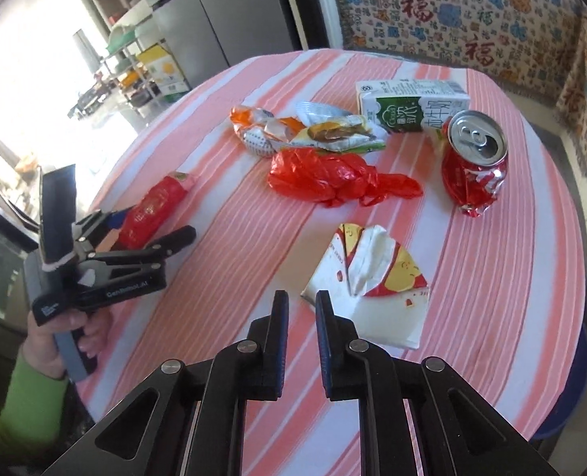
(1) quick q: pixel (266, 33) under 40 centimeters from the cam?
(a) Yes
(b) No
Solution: b
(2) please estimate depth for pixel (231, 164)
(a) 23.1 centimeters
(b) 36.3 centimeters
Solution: a
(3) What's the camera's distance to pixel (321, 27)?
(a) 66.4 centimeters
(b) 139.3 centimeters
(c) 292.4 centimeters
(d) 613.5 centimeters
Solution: a
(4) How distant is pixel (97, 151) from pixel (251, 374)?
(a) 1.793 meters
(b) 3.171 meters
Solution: b
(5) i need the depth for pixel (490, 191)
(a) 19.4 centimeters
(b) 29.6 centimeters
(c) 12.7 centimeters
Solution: c
